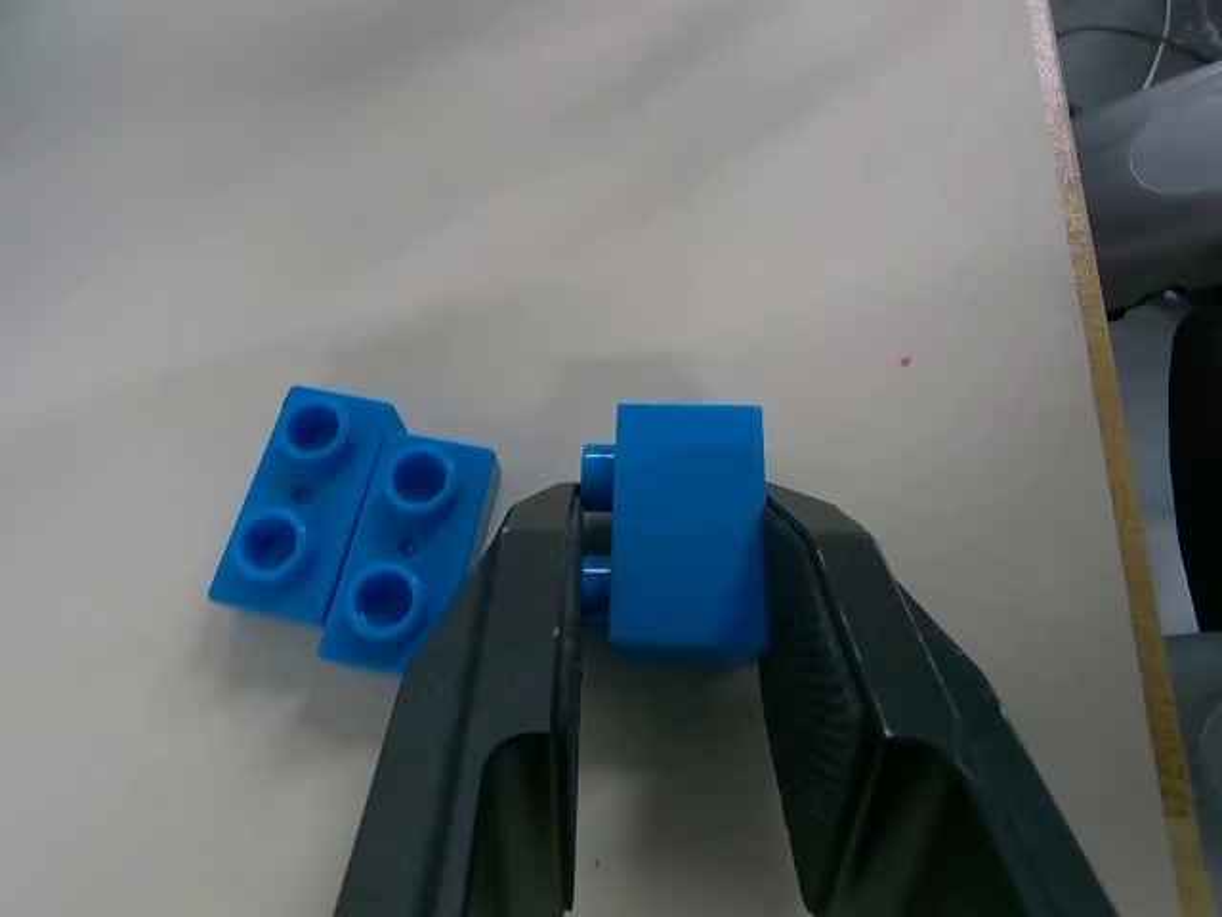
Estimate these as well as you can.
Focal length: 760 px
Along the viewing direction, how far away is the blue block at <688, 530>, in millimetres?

It's 88 mm away.

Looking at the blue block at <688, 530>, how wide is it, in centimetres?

Maybe 1.8 cm.

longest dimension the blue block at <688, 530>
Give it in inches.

Roughly 1.2 in.

